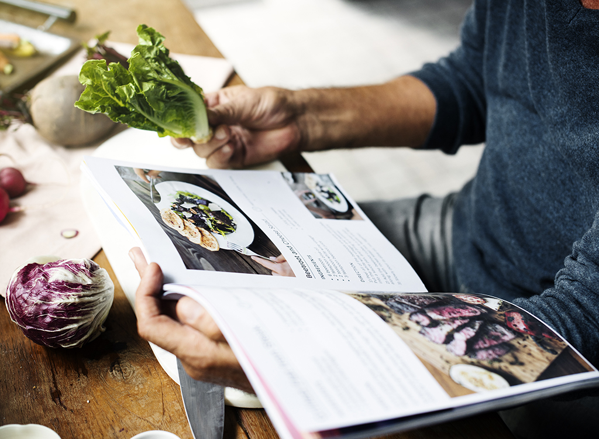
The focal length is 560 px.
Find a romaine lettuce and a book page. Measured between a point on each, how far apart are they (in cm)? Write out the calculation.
Romaine lettuce: pixel (147, 92), depth: about 50.1 cm
Book page: pixel (250, 226), depth: about 47.6 cm
Gap in the image plane: about 15.2 cm
Depth gap = 50.1 - 47.6 = 2.5 cm
Distance = sqrt(gap in the image plane^2 + depth gap^2) = sqrt(15.2^2 + 2.5^2) = 15.4 cm
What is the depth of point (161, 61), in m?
0.512
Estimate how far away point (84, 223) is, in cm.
54.2
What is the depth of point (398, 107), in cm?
67.5
